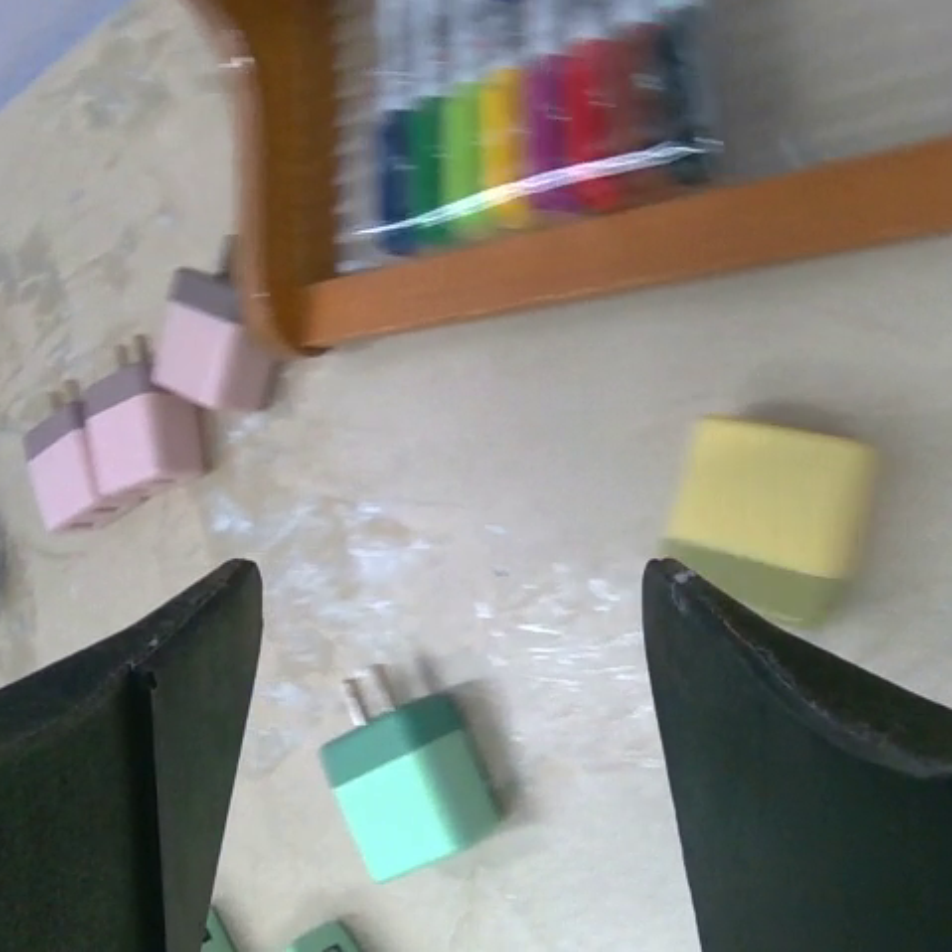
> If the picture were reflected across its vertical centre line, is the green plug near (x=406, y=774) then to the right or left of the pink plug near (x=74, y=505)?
Left.
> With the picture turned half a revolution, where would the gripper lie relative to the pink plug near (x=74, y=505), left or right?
Left.
